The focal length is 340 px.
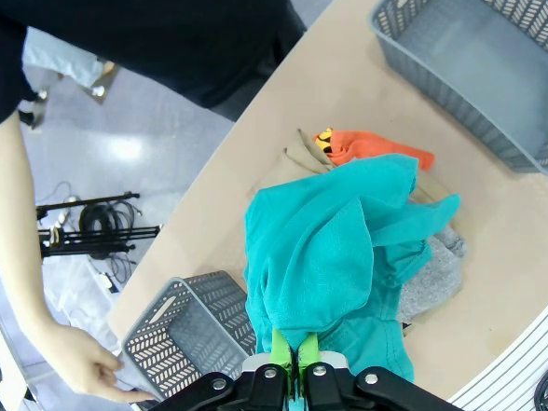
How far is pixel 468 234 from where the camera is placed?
439mm

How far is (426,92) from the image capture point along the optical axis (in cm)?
44.3

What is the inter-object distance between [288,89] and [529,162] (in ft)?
1.246

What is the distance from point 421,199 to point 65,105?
8.112 ft

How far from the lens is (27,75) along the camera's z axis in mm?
2320

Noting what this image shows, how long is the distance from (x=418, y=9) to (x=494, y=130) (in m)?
0.249

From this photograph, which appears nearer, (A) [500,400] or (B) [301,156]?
(B) [301,156]

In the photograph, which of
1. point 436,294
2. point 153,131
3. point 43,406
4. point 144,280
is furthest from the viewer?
point 43,406

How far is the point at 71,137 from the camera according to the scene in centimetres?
201.8

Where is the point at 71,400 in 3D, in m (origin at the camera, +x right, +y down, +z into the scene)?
(-1.826, 1.697, 2.249)

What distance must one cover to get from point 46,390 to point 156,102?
2966 millimetres

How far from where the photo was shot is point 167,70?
50.2 centimetres

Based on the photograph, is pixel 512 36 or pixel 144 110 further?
pixel 144 110

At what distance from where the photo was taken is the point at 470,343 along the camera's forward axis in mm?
437

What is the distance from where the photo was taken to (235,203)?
0.575 metres

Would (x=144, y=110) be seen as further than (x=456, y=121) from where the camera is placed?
Yes

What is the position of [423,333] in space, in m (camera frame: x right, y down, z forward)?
(0.234, 0.199, 0.466)

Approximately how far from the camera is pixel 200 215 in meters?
0.601

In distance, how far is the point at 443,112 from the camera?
0.448 m

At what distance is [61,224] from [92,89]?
0.924m

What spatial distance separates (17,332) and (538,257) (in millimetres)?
3882

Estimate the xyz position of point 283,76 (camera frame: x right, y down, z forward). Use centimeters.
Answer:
(1.5, -21.5, 53.5)

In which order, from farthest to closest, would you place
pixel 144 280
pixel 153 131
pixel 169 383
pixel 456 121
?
pixel 153 131
pixel 144 280
pixel 169 383
pixel 456 121
